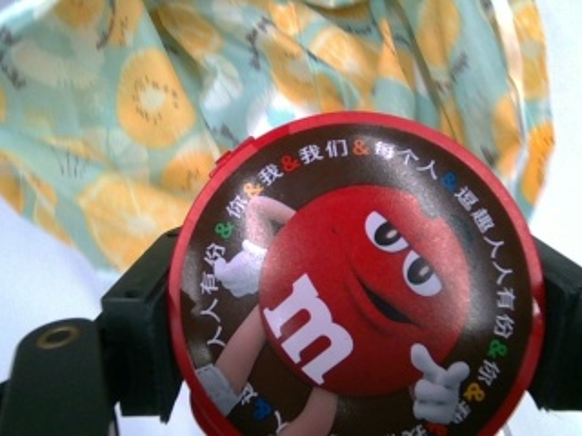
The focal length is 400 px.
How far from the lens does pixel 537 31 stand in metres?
0.203

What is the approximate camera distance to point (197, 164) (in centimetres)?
19.5

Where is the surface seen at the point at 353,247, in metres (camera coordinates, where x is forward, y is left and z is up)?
(0.061, -0.010, -0.005)

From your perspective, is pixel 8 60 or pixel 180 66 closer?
pixel 8 60

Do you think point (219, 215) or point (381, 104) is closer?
point (219, 215)

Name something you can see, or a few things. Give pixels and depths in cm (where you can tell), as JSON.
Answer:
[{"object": "tin", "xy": [359, 280]}, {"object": "bag", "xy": [130, 109], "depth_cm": 20.0}]

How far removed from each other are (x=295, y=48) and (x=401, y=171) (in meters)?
0.175

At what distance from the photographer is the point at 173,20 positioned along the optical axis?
0.223 meters

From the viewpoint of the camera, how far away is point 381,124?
0.062 meters

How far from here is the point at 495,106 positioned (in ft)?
0.583

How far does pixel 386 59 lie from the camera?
20.3cm

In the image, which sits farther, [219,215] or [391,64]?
[391,64]

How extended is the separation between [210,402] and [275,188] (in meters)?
0.035

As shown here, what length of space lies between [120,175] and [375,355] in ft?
0.451

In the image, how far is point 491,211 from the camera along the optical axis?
0.060 metres

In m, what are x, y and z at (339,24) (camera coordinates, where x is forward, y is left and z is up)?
(0.237, -0.029, 0.117)

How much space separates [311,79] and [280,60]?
0.067 feet

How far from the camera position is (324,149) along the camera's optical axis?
0.062 meters
